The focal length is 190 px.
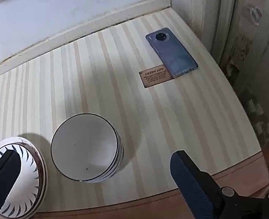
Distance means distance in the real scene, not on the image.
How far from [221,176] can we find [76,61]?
0.465 metres

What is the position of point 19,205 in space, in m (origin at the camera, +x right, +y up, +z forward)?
(-0.242, -0.223, 0.320)

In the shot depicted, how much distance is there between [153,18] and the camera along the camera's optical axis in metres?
0.522

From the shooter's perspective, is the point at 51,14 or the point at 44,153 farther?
the point at 51,14

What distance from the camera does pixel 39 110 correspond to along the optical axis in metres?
0.449

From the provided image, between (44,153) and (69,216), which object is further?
(44,153)

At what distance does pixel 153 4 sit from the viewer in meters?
0.514

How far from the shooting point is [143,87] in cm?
43.0

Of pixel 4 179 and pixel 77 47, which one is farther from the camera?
pixel 77 47

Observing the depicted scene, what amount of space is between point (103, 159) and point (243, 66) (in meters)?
0.458

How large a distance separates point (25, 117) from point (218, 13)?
0.607 meters

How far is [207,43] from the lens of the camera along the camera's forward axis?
1.767 ft

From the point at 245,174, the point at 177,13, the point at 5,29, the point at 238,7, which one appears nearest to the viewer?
the point at 245,174

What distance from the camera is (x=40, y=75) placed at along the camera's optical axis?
1.643ft

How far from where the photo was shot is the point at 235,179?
1.031ft

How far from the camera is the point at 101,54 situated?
0.493 meters

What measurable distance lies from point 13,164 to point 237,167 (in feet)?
1.227

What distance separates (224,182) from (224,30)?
15.39 inches

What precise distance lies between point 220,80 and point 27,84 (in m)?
0.533

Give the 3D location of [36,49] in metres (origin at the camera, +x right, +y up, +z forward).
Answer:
(-0.307, 0.192, 0.515)

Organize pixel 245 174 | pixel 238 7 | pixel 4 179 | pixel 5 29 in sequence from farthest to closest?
pixel 5 29 → pixel 238 7 → pixel 245 174 → pixel 4 179

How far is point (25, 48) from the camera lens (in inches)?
19.94

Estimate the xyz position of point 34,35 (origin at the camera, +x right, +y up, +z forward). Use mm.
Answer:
(-296, 228, 479)
